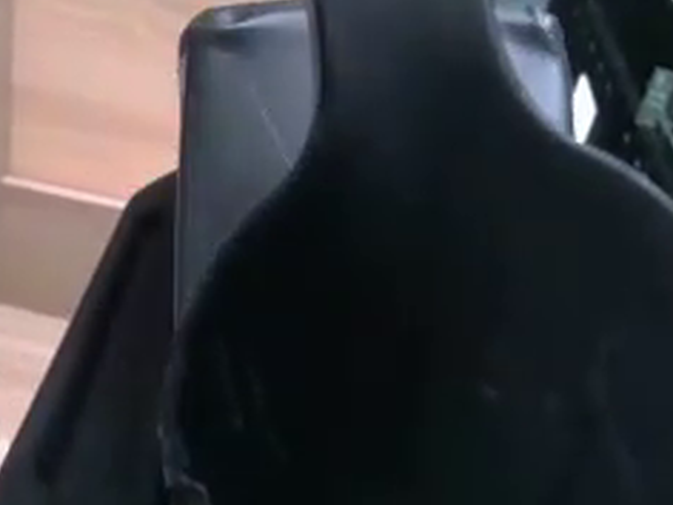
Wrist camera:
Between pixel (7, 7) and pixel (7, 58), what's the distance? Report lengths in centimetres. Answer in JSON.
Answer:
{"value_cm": 4.8}
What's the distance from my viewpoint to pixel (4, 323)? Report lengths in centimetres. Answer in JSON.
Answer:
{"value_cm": 89.7}
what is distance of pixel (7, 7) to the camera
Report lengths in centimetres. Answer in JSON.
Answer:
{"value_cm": 78.0}
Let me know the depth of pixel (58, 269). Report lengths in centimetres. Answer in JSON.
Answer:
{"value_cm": 89.5}
